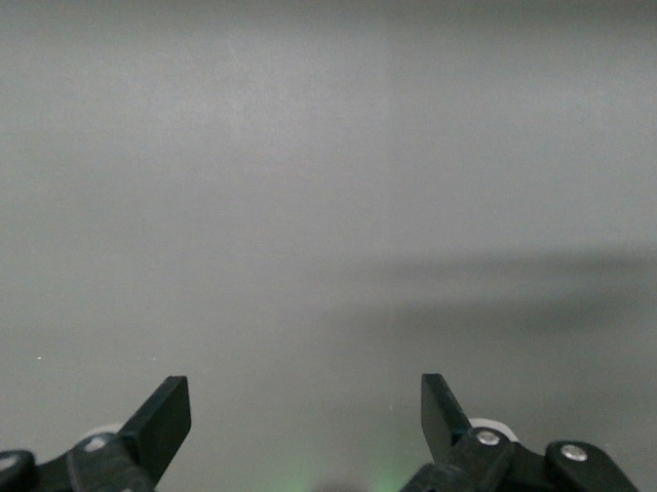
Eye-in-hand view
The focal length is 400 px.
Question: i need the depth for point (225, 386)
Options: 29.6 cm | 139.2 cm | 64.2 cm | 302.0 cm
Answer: 64.2 cm

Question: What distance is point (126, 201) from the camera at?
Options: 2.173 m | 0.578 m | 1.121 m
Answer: 0.578 m

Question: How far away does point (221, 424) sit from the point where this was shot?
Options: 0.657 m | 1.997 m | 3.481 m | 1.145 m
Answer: 0.657 m

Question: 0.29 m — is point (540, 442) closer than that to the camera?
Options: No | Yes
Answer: No

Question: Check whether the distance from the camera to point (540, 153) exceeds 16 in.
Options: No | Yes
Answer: Yes

